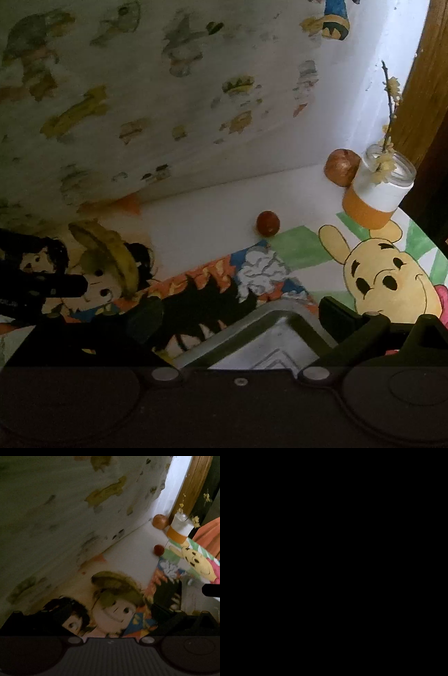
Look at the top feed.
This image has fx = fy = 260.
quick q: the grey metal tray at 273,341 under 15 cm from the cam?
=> no
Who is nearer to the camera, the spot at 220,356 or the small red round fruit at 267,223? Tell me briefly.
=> It's the spot at 220,356.
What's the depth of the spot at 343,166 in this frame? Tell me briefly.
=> Maybe 37.8 cm.
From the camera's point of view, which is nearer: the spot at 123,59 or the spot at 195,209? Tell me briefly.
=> Closer: the spot at 123,59
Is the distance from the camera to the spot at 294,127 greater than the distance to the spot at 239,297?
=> yes
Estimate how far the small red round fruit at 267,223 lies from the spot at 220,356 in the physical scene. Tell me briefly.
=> I get 16.6 cm.
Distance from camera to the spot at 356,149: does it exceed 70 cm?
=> no
